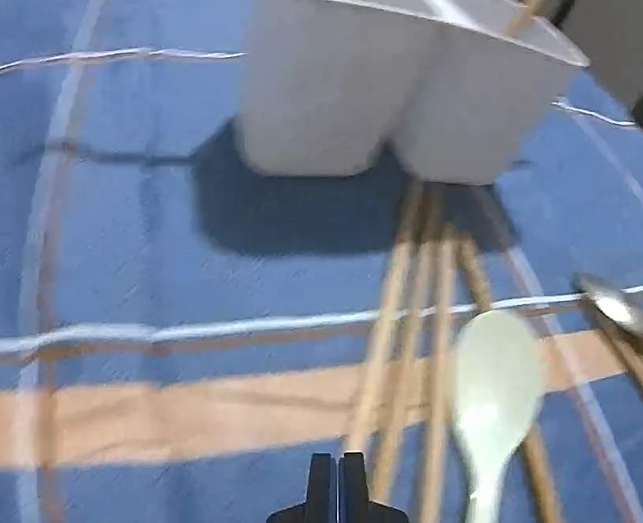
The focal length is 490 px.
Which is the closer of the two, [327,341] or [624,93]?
[327,341]

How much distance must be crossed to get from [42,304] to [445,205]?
0.191 m

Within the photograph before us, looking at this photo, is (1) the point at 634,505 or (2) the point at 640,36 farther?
(2) the point at 640,36

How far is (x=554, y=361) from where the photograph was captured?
19.8 cm

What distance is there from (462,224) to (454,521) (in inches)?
5.79

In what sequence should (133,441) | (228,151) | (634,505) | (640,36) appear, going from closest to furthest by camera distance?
(133,441), (634,505), (228,151), (640,36)

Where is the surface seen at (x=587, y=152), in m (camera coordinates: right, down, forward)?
(0.213, -0.096, 0.351)

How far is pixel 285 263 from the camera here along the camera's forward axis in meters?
0.195

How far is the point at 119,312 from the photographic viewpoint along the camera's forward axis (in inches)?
6.38

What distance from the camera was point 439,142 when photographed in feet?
0.763

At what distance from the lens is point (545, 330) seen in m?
0.208

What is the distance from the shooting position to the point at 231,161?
0.227m

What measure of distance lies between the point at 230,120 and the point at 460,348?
164 mm

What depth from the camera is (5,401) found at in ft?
0.425

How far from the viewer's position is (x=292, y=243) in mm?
202

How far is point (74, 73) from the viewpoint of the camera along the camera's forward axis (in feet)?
0.826

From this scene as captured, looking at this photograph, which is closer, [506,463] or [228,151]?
[506,463]

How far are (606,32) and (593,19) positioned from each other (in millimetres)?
79

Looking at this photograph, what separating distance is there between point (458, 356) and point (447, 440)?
33 mm

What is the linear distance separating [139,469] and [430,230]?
0.535 feet

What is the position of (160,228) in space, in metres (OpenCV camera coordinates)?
(-0.065, -0.014, 0.190)

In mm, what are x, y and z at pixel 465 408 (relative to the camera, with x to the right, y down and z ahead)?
(53, 52, 166)

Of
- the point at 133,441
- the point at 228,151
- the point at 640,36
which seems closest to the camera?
the point at 133,441
